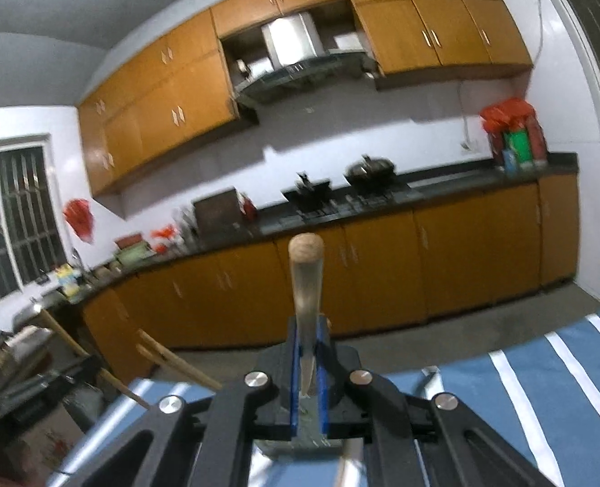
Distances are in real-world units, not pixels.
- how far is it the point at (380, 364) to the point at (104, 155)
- 2.58 m.
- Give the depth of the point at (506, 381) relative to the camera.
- 0.31 m.
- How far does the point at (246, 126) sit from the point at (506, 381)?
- 2.00 m.
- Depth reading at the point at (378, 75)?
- 1.42 m.
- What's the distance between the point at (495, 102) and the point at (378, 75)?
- 0.96 m.
